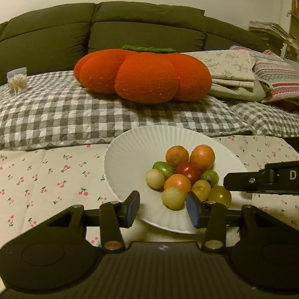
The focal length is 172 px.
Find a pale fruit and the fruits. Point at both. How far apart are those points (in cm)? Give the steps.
Pale fruit: at (173, 198), depth ≈ 18.8 cm
Fruits: at (183, 178), depth ≈ 21.1 cm
Difference across the image ≈ 2.3 cm
Depth difference = 21.1 − 18.8 = 2.3 cm
Distance = √(difference across the image² + depth difference²) = √(2.3² + 2.3²) = 3.3 cm
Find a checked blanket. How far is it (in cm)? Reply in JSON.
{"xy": [50, 115], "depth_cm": 27.4}
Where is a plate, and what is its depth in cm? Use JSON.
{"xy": [129, 152], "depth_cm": 24.7}
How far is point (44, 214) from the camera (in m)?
0.172
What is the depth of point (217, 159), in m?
0.276
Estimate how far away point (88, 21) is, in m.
0.578
